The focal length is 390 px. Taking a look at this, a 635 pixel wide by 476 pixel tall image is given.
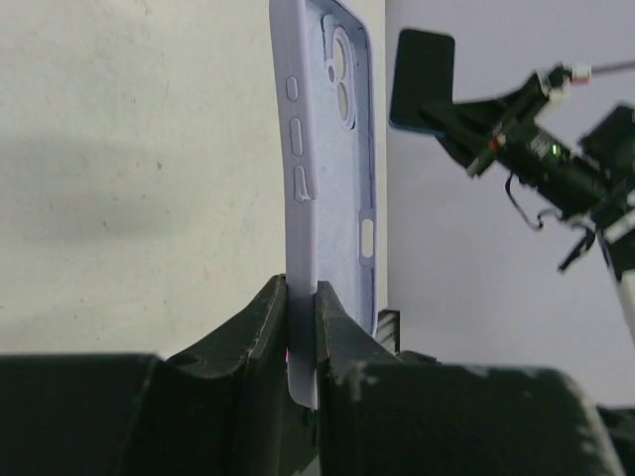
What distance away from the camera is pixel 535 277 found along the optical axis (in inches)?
29.53

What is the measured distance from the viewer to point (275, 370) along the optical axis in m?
0.11

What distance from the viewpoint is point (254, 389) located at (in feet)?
0.24

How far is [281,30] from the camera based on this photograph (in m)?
0.12

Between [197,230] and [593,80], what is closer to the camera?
[197,230]

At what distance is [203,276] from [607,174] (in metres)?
0.42

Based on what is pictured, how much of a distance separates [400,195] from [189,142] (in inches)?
23.10

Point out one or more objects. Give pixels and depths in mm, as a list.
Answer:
- phone [423, 78]: 450 mm
- case [327, 148]: 166 mm

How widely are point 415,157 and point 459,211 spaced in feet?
0.49

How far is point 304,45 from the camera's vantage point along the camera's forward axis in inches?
4.63

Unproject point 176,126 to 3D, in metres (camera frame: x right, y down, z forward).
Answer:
(-0.120, -0.100, 0.336)

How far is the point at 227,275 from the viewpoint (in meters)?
0.40

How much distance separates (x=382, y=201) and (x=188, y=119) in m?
0.55

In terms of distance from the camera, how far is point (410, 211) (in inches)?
33.32

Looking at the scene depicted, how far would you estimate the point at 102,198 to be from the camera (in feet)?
0.92

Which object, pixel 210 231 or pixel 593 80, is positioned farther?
pixel 593 80

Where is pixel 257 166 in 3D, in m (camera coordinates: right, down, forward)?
(-0.065, -0.085, 0.435)
